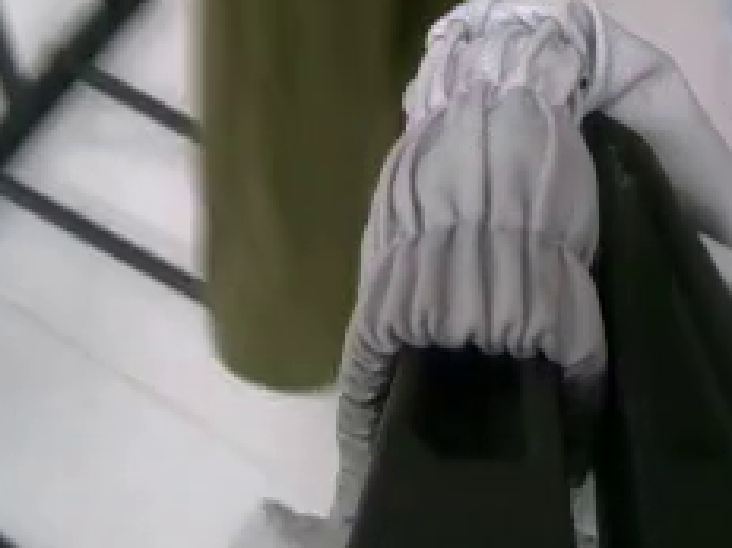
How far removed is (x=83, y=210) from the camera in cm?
99.3

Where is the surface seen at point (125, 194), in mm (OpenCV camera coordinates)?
(-227, -78, 1002)

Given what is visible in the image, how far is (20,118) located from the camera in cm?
98.7

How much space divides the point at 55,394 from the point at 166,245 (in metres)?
0.16

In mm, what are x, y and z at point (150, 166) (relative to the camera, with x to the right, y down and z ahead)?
(-207, -107, 1015)

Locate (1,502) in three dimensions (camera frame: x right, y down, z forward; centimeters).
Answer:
(-29.8, 18.5, 89.9)

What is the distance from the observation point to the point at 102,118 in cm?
102.7

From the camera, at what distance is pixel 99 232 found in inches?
38.72

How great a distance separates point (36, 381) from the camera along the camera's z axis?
93.8cm

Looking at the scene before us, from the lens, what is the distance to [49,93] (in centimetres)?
101.2

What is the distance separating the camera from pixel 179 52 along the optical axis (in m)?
1.07

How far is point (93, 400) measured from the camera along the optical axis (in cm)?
93.7

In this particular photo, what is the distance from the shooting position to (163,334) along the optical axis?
96.6 centimetres
